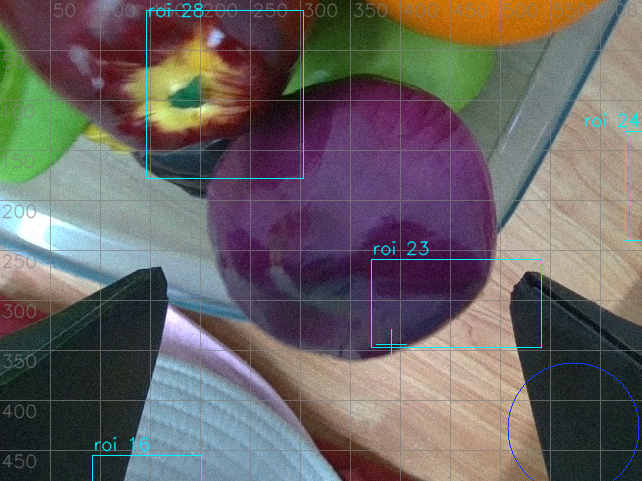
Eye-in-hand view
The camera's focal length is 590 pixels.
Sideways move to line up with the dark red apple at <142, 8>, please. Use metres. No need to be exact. 0.03 m to the left
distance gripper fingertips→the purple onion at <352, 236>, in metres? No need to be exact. 0.02 m
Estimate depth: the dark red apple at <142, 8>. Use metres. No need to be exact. 0.11 m
